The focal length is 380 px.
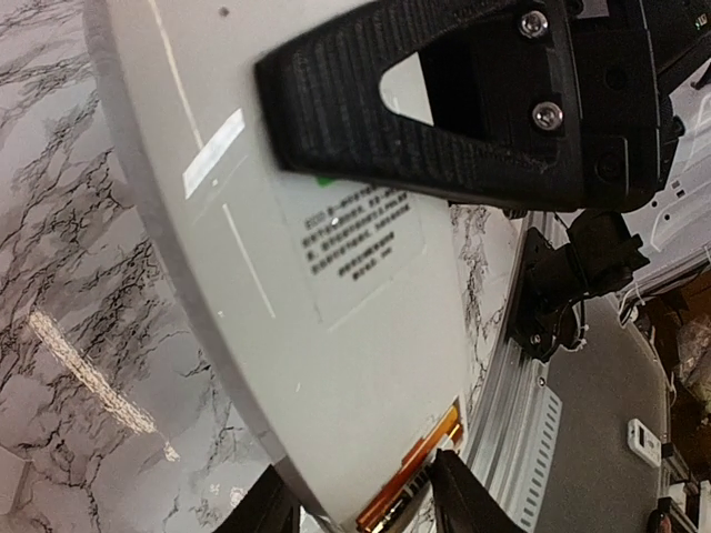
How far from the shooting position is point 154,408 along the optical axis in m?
0.18

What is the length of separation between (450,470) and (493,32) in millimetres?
102

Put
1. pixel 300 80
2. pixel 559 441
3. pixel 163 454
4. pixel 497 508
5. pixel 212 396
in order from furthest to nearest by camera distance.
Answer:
pixel 559 441 > pixel 212 396 > pixel 163 454 > pixel 497 508 > pixel 300 80

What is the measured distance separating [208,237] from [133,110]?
0.053 feet

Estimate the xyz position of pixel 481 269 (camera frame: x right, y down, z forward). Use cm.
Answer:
(12.8, -0.6, 39.1)

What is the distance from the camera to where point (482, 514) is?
6.1 cm

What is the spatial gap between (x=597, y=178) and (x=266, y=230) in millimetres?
83

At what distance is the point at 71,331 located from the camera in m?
0.17

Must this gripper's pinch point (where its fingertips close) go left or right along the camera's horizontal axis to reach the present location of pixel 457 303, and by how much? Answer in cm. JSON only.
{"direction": "right", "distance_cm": 2.0}

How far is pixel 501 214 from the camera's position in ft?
1.54

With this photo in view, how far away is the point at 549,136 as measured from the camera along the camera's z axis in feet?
0.24

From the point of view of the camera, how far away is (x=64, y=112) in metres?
0.21

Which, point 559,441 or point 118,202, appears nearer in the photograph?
point 118,202

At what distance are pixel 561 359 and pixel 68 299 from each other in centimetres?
48.1

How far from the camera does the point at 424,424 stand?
0.270 ft

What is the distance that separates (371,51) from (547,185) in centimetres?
5.0

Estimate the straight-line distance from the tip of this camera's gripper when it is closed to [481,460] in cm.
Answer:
23.6

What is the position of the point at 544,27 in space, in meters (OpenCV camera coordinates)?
(0.039, -0.053, 0.062)

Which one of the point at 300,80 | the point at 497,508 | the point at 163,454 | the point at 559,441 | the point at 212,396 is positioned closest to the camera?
the point at 300,80

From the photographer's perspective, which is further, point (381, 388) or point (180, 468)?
point (180, 468)

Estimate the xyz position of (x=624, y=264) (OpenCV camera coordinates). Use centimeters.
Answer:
(25.7, -0.9, 30.6)

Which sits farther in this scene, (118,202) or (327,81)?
(118,202)

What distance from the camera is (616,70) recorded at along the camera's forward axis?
7.1 centimetres

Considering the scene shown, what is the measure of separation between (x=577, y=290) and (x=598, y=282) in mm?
31

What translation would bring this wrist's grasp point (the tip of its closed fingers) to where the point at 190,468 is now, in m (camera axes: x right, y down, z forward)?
(-0.097, 0.055, 0.083)

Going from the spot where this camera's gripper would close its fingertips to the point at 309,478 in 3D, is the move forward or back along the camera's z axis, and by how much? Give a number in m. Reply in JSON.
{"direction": "back", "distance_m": 0.035}

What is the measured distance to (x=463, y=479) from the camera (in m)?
0.07
